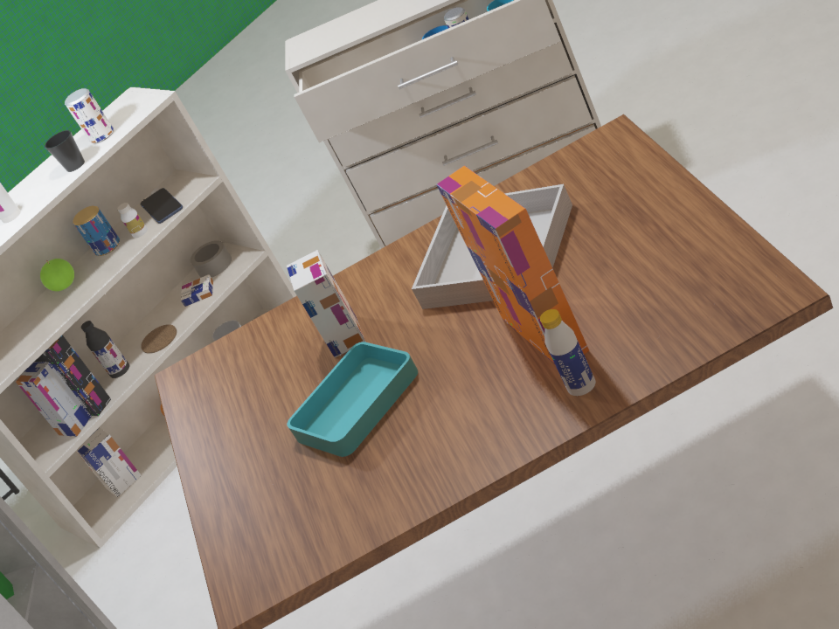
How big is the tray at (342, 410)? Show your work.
Physical size ~ 22.3 cm
Edges: (311, 447), (396, 349)
Size in pixels = sqrt((396 - 311)**2 + (447 - 349)**2) = 130 px
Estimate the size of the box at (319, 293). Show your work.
Physical size ~ 18.1 cm
Edges: (300, 260), (350, 347)
Size in pixels = sqrt((350 - 300)**2 + (347 - 260)**2) = 100 px
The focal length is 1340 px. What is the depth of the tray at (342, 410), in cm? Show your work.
Depth = focal length * physical size / size in pixels = 1340 * 22.3 / 130 = 229.9 cm
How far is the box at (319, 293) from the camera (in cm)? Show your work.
Depth = focal length * physical size / size in pixels = 1340 * 18.1 / 100 = 242.5 cm
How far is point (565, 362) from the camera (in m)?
2.033
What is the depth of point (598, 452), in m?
2.951
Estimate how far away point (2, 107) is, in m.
4.884
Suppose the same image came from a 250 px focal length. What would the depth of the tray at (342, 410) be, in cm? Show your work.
Depth = focal length * physical size / size in pixels = 250 * 22.3 / 130 = 42.9 cm
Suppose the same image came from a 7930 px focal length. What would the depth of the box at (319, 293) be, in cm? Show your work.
Depth = focal length * physical size / size in pixels = 7930 * 18.1 / 100 = 1435.3 cm
